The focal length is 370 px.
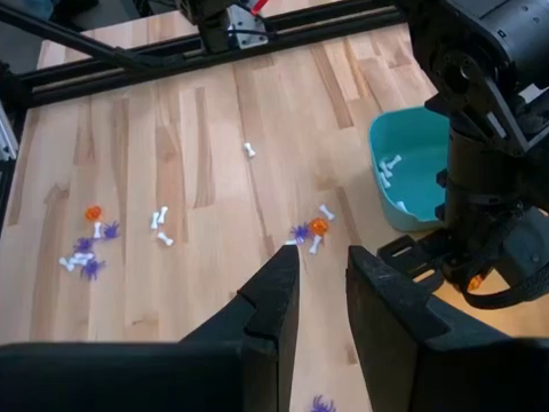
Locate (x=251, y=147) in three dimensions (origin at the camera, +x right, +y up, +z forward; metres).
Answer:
(-0.035, 0.089, 0.562)

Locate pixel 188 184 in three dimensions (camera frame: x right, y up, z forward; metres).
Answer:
(-0.125, 0.031, 0.547)

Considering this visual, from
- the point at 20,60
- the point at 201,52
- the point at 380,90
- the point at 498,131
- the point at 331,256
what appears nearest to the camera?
the point at 498,131

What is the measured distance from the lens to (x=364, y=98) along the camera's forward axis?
0.575 meters

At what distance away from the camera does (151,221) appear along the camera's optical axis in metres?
0.525

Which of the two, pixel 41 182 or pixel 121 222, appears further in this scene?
pixel 41 182

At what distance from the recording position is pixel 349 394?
1.268ft

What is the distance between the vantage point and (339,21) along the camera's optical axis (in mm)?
654

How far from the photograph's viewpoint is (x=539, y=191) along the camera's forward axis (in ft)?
0.711

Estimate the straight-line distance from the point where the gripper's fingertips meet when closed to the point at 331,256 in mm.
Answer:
360

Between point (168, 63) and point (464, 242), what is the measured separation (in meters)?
0.563

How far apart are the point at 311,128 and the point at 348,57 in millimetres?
164

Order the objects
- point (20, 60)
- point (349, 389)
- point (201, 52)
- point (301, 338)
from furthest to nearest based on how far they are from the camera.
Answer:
point (20, 60)
point (201, 52)
point (301, 338)
point (349, 389)

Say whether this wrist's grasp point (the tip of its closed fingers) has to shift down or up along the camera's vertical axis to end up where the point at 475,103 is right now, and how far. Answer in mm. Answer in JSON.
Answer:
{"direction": "up", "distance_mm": 77}

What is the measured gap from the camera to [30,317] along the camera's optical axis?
1.587ft

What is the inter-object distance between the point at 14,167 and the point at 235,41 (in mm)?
418

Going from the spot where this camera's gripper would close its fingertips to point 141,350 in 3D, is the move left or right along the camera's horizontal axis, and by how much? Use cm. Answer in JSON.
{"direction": "left", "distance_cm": 2.9}

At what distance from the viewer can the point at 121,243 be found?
1.691 ft

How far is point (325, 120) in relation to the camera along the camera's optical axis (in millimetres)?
565

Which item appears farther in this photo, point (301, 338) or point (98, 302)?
point (98, 302)

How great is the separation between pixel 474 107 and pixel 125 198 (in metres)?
0.479

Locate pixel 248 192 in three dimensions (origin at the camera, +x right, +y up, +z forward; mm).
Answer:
(-35, 19, 523)

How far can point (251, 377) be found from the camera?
0.122ft

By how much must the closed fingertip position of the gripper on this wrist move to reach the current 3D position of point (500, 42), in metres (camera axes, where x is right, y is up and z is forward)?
(0.103, 0.104, 0.079)

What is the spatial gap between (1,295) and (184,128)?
0.339 m

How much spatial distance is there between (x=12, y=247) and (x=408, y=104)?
615 millimetres

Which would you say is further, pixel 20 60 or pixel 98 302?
pixel 20 60
